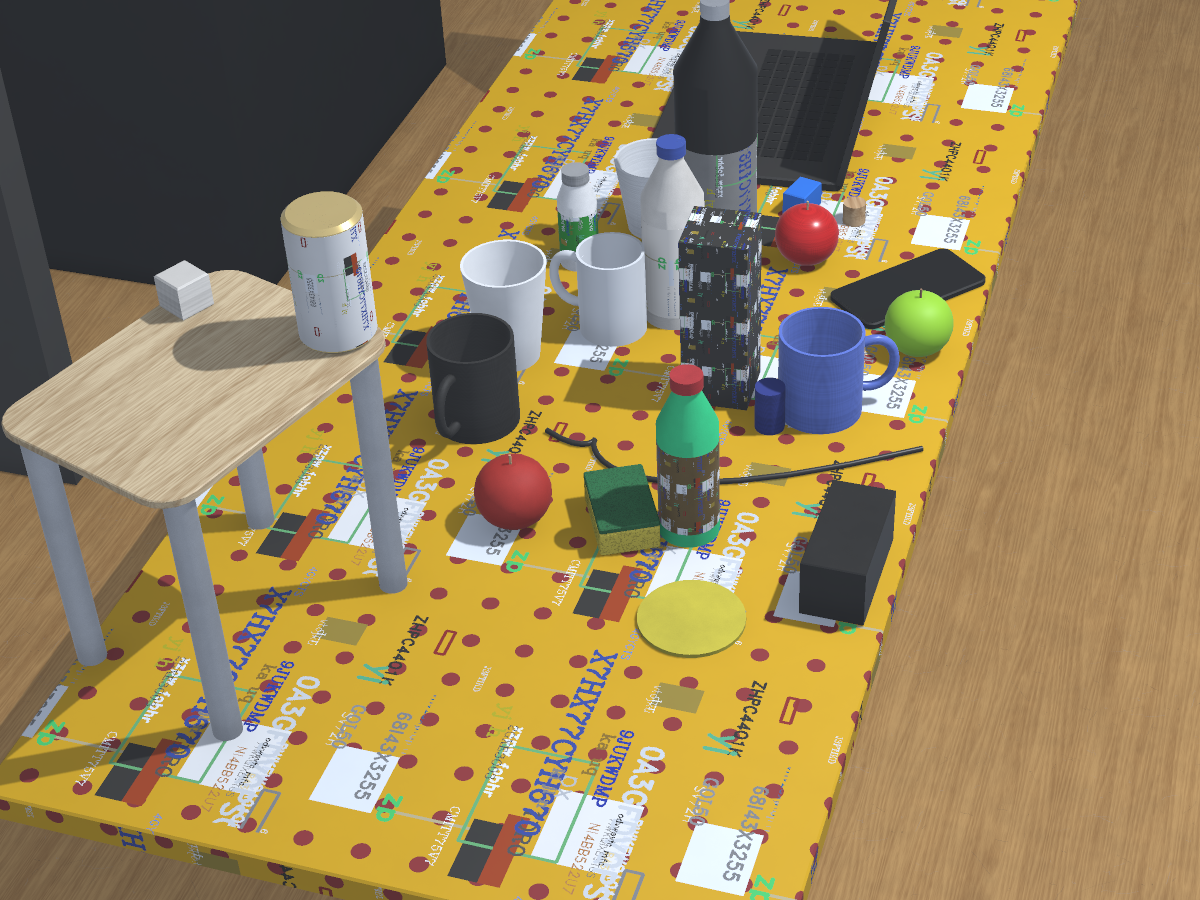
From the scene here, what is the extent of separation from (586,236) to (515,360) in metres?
0.273

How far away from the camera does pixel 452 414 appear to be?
206.4 cm

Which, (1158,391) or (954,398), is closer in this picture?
(954,398)

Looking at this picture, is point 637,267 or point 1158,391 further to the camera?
point 1158,391

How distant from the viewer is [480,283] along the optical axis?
2.098 m

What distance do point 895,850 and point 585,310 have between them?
84.5cm

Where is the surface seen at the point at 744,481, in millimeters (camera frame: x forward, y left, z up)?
(2013, -139, -30)

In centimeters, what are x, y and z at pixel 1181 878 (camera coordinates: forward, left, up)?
(253.5, -70.4, -51.9)

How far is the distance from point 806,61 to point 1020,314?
971 mm

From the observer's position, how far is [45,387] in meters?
1.721

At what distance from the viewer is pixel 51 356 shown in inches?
121.28

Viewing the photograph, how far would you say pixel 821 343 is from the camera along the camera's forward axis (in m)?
2.101

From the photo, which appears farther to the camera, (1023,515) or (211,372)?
(1023,515)

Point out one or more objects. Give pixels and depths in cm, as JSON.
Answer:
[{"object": "mug", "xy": [827, 368], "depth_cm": 202.0}, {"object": "bottle", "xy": [688, 462], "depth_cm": 188.2}]

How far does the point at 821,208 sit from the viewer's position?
2.281 meters

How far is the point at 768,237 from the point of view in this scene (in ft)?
7.718

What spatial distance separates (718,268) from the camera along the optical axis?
2006 millimetres

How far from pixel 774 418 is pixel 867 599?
0.274 meters
